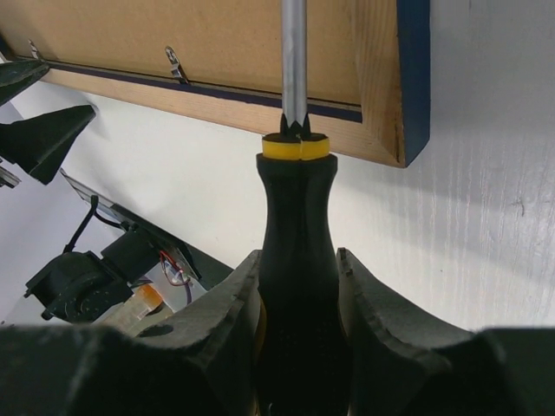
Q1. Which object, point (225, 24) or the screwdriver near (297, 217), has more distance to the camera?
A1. It would be point (225, 24).

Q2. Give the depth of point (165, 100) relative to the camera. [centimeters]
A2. It's roughly 20.9 cm from the lens.

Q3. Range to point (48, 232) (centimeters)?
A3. 74.5 cm.

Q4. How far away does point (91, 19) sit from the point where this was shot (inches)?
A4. The depth is 9.0 in.

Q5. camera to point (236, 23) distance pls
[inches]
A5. Looks like 6.0 in.

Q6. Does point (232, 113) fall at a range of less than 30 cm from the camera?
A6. yes

